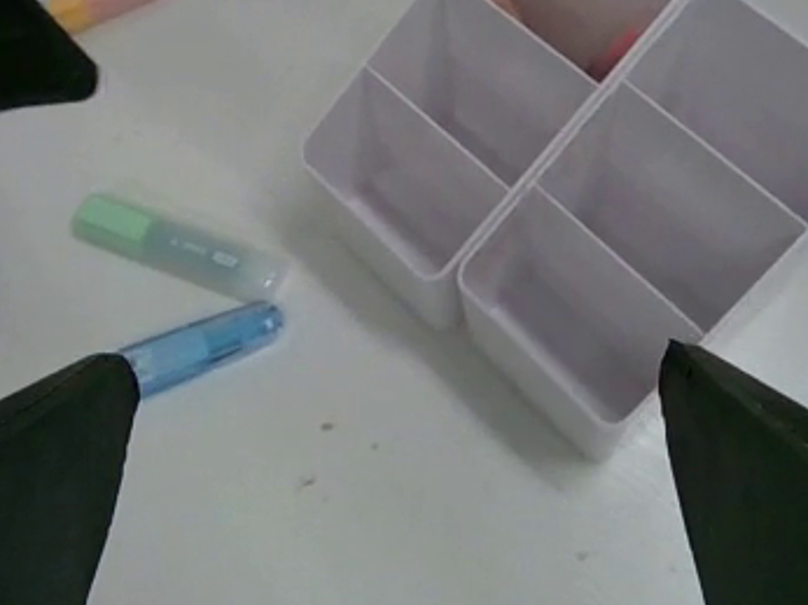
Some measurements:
How far does the hand have to reach forward to get level with the pen at [176, 358]? Measure in centimeters. Leave out the unit.
16.3

Is the white organizer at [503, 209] less than 50 centimetres from the gripper's fingertips? Reply YES or NO.
YES.

Does the pen at [176, 358] sit on the left-hand side of the gripper in this picture? Reply YES or NO.
YES.

